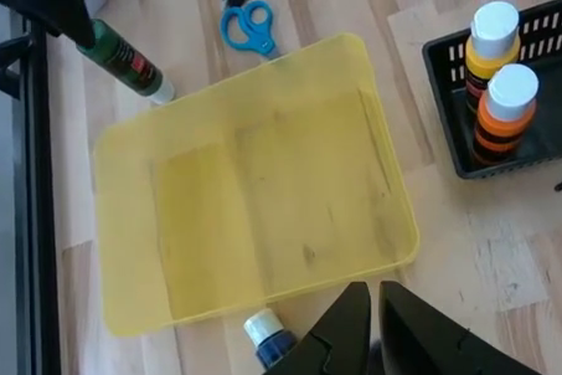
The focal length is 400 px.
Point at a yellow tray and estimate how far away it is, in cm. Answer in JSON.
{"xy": [254, 214], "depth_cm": 37.3}
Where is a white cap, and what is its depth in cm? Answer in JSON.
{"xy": [495, 24], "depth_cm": 24.0}
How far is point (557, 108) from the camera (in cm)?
31.6
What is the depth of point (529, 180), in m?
0.313
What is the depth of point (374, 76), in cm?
36.7
